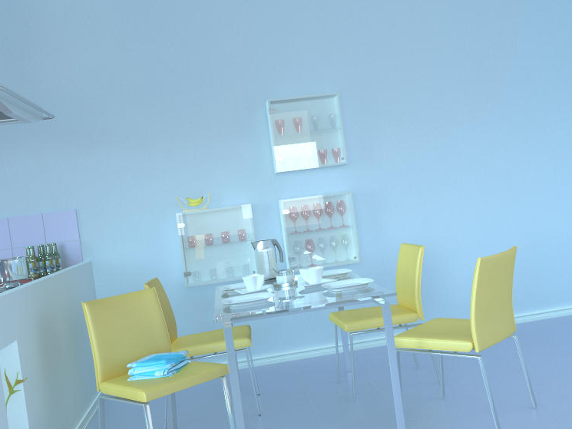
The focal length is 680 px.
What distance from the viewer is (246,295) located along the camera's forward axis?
10.2 ft

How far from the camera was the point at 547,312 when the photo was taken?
450 centimetres

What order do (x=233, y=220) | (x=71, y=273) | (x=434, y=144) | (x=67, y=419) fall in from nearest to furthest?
(x=67, y=419), (x=71, y=273), (x=233, y=220), (x=434, y=144)

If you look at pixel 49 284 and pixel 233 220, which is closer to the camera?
pixel 49 284

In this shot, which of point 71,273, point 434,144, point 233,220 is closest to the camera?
point 71,273

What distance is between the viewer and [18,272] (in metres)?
3.31

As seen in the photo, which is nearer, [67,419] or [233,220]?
[67,419]

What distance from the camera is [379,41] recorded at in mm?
4391

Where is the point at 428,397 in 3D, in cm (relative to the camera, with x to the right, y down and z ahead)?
(68, 87, 319)

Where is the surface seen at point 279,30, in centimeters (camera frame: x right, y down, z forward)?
(-4, -117, 433)

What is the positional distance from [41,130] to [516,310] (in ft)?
10.6

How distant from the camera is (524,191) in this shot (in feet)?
14.7

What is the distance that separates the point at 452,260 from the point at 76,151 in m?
2.48

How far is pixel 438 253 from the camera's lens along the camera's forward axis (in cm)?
444

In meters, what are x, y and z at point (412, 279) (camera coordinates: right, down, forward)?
(0.65, 0.33, 3.45)

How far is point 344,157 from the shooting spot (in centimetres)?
421

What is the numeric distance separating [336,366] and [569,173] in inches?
84.8

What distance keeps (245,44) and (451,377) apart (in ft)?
7.76

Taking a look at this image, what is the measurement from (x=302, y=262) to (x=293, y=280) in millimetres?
757

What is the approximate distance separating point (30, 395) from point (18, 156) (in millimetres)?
1932

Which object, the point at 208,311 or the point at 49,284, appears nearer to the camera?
the point at 49,284

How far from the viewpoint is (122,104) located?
4.24 m

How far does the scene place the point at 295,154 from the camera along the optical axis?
4183 mm
